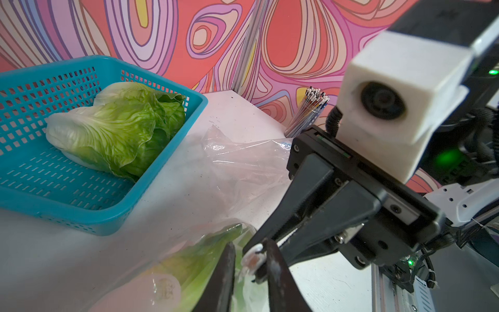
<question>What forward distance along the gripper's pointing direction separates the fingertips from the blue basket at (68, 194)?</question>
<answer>15.1 cm</answer>
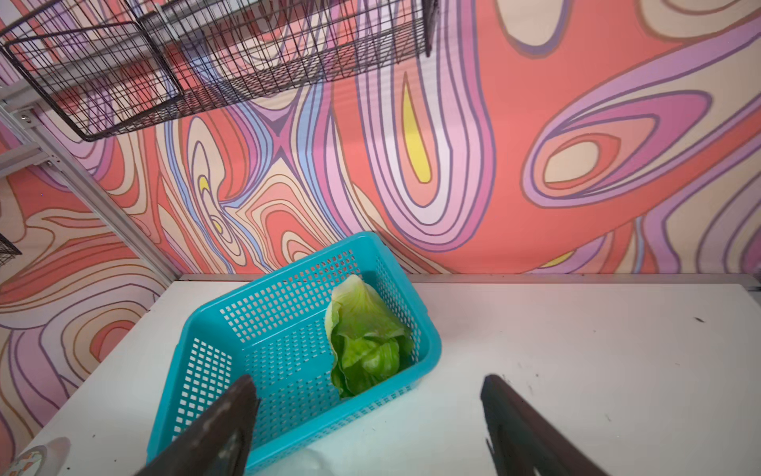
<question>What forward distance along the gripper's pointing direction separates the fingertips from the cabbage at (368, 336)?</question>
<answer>18.1 cm</answer>
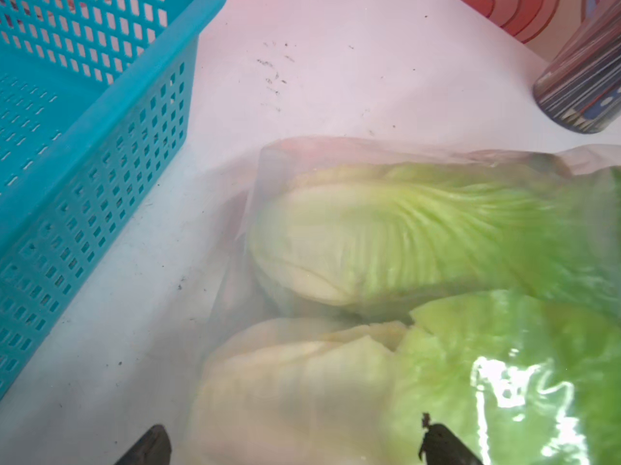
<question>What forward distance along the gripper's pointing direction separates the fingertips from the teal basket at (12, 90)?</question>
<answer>23.6 cm</answer>
